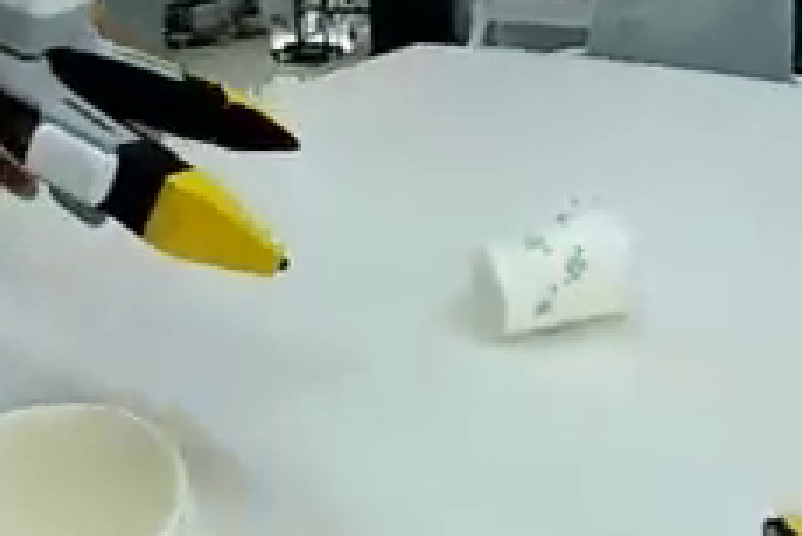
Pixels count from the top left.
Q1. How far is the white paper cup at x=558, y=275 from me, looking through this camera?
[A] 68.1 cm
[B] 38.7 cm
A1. B

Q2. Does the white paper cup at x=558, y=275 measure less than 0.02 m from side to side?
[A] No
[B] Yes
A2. A

